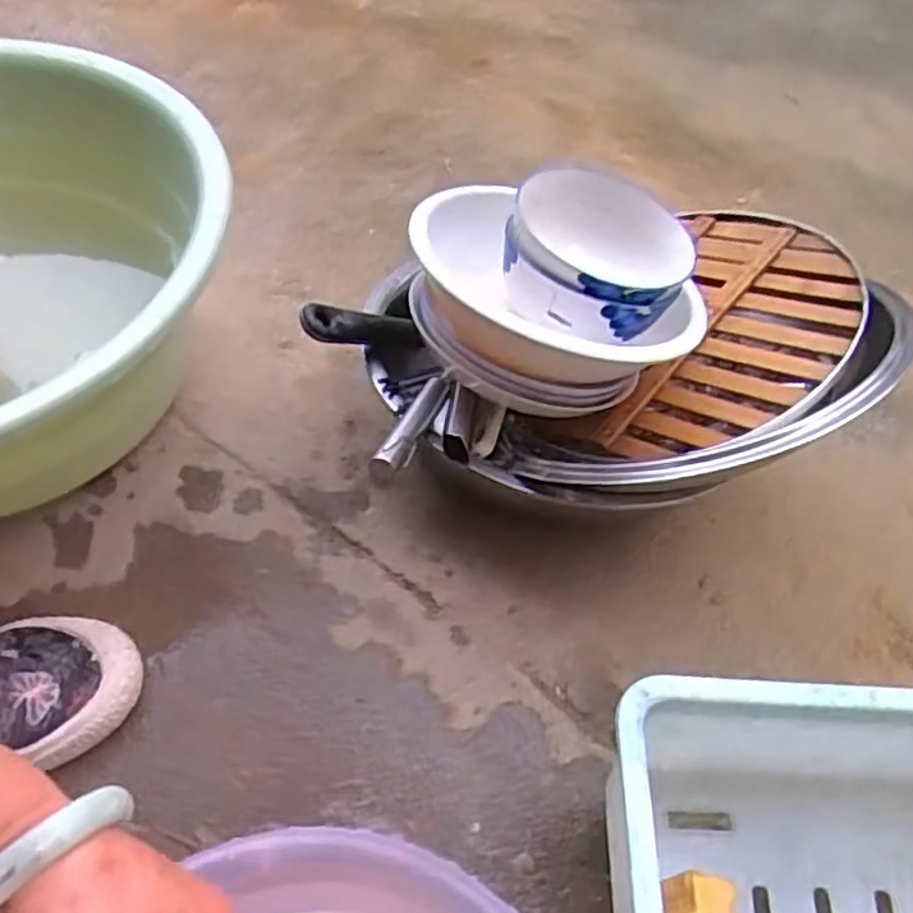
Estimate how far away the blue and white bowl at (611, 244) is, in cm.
55.2
